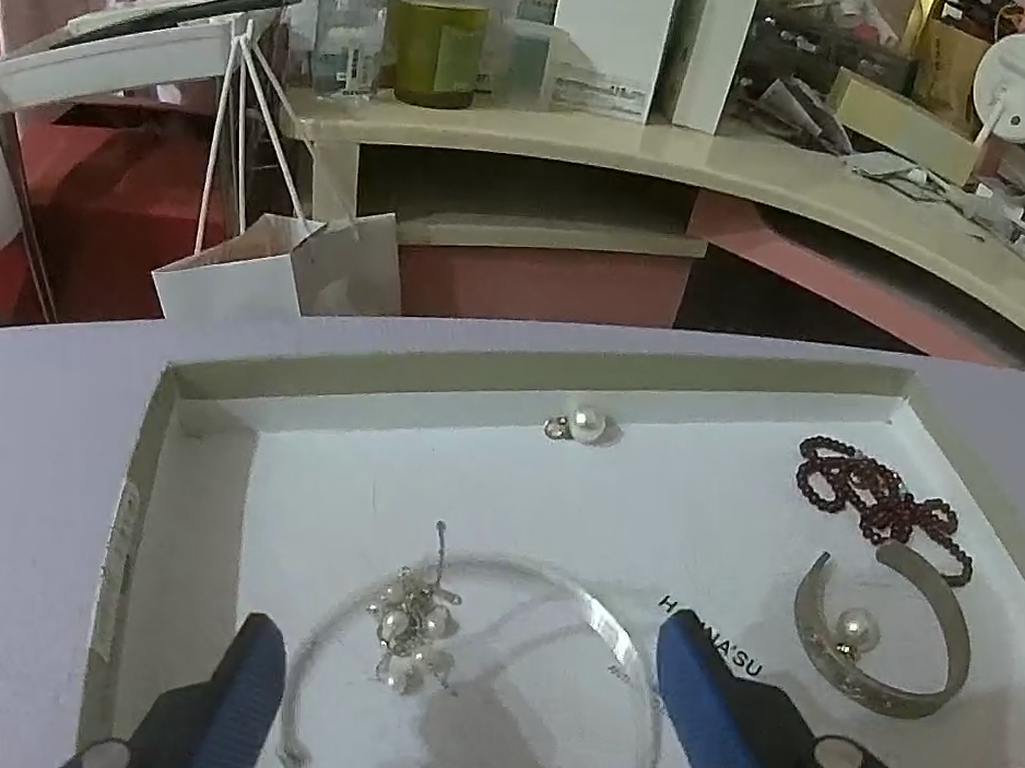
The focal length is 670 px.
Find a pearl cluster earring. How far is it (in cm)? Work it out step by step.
Pixel: (411, 611)
Endpoints: (371, 614), (459, 602)
Span in pixels = √((459 - 371)² + (614 - 602)²) = 89 px
Real span ≈ 2.4 cm
Distance from the camera = focal length · real span / span in pixels = 670 · 2.4 / 89 = 18.1 cm
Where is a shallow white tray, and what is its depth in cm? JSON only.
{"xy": [278, 487], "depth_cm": 19.9}
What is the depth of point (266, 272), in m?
0.45
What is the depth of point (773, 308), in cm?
65.1
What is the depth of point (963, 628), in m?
0.18
